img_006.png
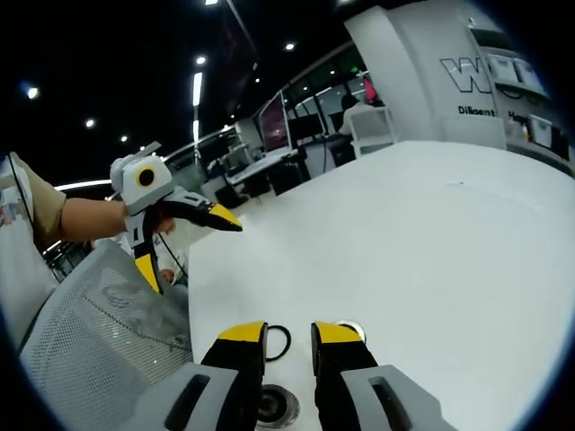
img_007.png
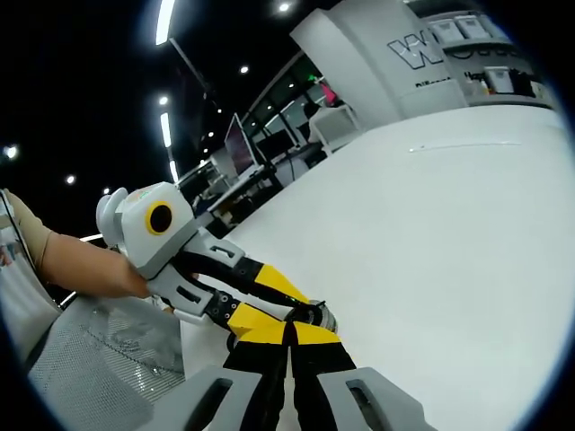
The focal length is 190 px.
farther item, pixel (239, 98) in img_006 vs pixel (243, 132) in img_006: pixel (243, 132) in img_006
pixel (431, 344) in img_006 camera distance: 4.2 in
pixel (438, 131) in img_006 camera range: 55.5 in
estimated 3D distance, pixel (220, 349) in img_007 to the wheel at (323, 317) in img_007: 5.2 in
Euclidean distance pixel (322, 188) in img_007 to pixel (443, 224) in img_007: 13.2 in
